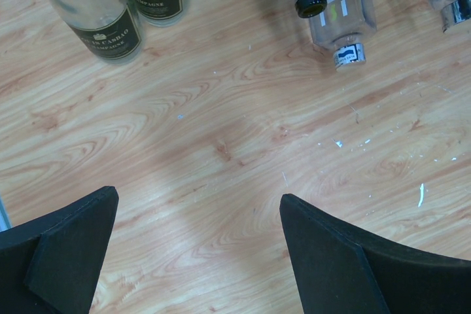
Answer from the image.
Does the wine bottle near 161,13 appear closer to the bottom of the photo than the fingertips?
No.
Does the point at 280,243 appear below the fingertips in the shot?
Yes.
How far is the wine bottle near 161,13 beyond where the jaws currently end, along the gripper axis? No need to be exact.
12 inches forward.
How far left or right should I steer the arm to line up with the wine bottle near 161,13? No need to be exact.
Something like 2 inches left.
